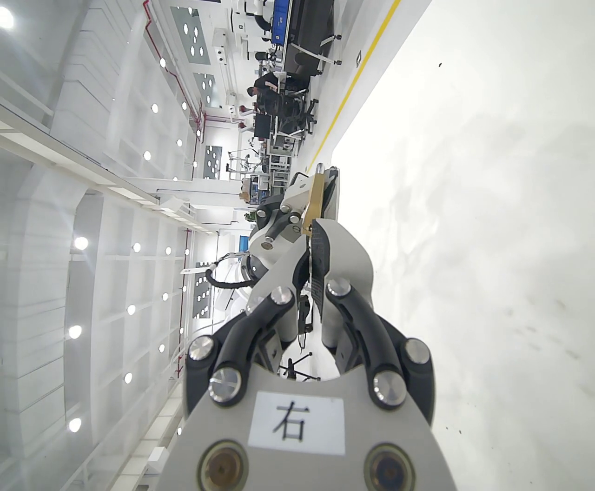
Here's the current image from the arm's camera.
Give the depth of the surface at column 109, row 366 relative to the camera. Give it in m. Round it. 3.6
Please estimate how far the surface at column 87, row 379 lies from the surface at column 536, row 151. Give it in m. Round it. 5.2
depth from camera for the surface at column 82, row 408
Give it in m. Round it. 3.0
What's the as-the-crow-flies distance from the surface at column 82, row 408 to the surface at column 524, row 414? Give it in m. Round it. 5.2
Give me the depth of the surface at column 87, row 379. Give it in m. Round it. 3.1
